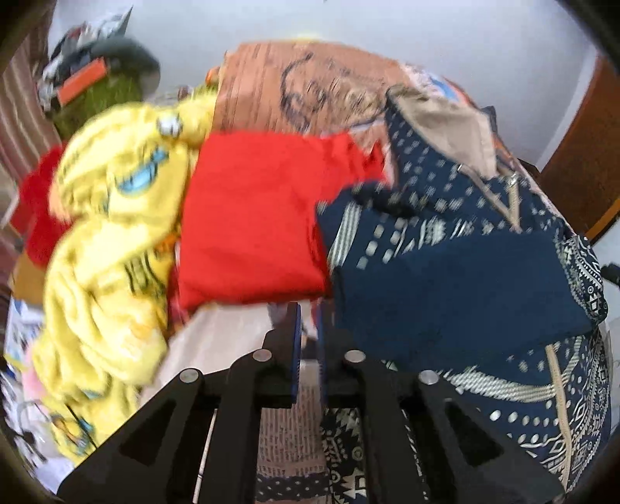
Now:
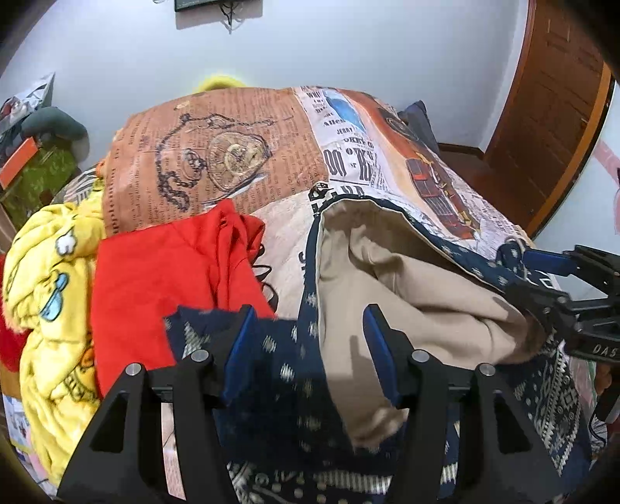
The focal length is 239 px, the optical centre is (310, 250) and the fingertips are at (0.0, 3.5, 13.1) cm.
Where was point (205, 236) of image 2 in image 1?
[338, 150]
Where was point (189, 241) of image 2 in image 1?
[320, 151]
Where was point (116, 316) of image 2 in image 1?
[221, 205]
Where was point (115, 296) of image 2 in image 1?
[224, 185]
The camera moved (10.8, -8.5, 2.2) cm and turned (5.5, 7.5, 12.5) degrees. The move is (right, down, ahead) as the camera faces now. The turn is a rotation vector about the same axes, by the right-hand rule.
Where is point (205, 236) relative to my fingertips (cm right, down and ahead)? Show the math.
In image 1: (338, 150)
Lens distortion: too large to triangulate
Depth by eye ~ 29.8 cm
Right of the camera ~ -14.2 cm
Down from the camera ~ -1.8 cm
Offset = (right, down, depth) - fingertips = (-14.2, -1.8, 29.8) - (0.0, 3.5, 13.1) = (-14.2, -5.3, 16.7) cm
Is that point where the fingertips would close? no
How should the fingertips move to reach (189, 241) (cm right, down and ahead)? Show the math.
In image 1: (320, 151)
Lens distortion: too large to triangulate
Depth by eye ~ 29.5 cm
Right of the camera ~ -16.6 cm
Down from the camera ~ -1.1 cm
Offset = (right, down, depth) - fingertips = (-16.6, -1.1, 29.5) - (0.0, 3.5, 13.1) = (-16.6, -4.6, 16.4) cm
Is that point where the fingertips would close? no
